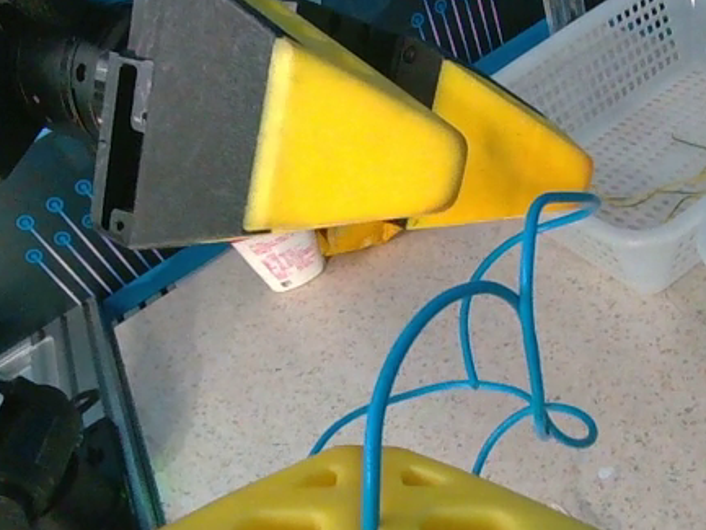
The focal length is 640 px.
the spot at 540,473 depth (from camera) - 43 centimetres
range to the spot at 194,287 - 72 centimetres
the spot at 66,199 camera range - 71 centimetres
the spot at 4,507 distance from the spot at 400,97 - 44 centimetres
the spot at 85,434 depth - 60 centimetres
depth of the spot at 687,525 - 37 centimetres
the spot at 400,97 depth - 11 centimetres
the spot at 85,434 distance from the spot at 194,287 - 19 centimetres
